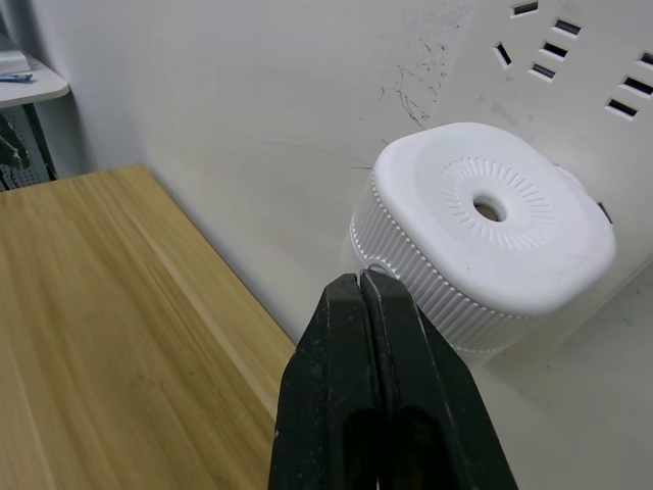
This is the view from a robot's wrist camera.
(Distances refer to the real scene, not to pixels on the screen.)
How far is it from point (416, 142) over to point (385, 374)? -> ~6.3 centimetres
Quick one: depth of point (385, 374)? -> ~6.4 centimetres
Relative to the camera, is point (285, 257) nearer than point (558, 214)? (yes/no) -> No
camera to point (416, 142) distance pls -> ~10.3 centimetres
depth of point (364, 207) -> ~10.1 centimetres
Compare the depth of point (567, 294) and point (131, 423); which is closer to the camera? -> Point (567, 294)
Work out how far point (567, 294) is from point (558, 214). -> ~2.3 centimetres
